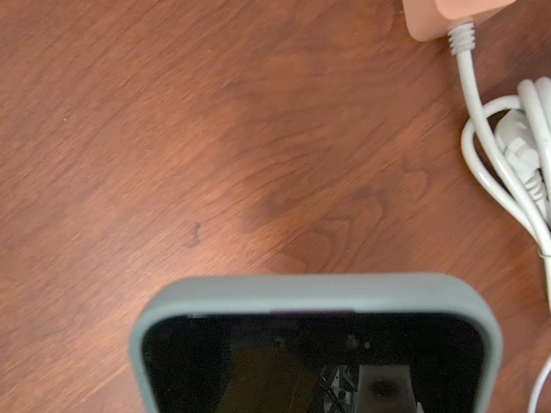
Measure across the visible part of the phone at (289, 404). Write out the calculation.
Actual size ~ 7.5 cm
Opposite edges: (145, 404), (487, 404)
Apparent size = 487 - 145 = 342 px
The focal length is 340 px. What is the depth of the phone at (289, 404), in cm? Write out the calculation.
Depth = focal length * actual size / apparent size = 340 * 7.5 / 342 = 7.5 cm
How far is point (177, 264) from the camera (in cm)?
19.2
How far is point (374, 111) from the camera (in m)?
0.20
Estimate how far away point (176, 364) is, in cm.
7.2
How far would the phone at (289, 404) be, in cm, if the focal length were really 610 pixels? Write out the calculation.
Depth = focal length * actual size / apparent size = 610 * 7.5 / 342 = 13.4 cm
